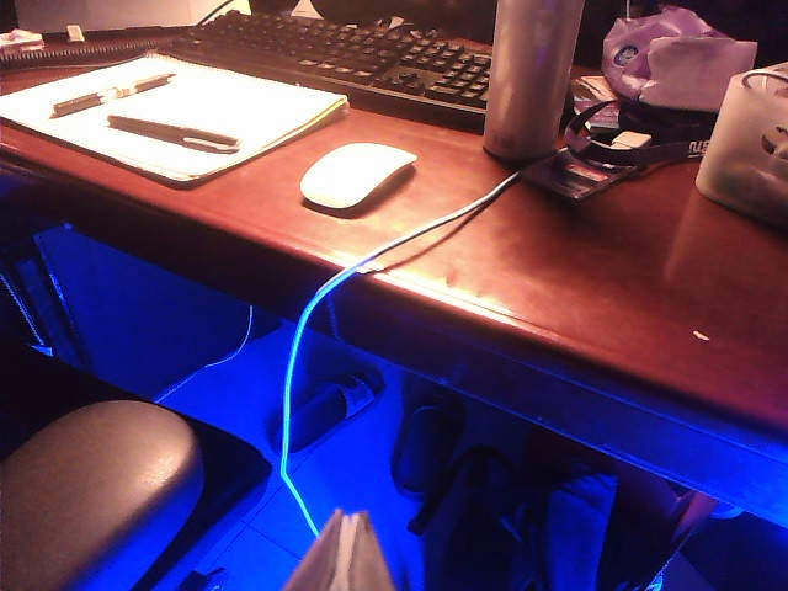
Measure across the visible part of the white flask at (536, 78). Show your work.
True size: about 6.5 cm
Edge pixels: (490, 74), (568, 82)
Apparent size = sqrt((568 - 490)^2 + (82 - 74)^2) = 78 px
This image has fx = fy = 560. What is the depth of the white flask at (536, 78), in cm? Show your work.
Depth = focal length * true size / apparent size = 560 * 6.5 / 78 = 46.7 cm
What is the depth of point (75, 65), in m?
0.701
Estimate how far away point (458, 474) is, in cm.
110.7
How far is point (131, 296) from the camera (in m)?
1.212
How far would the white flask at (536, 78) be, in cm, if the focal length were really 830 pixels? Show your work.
Depth = focal length * true size / apparent size = 830 * 6.5 / 78 = 69.2 cm
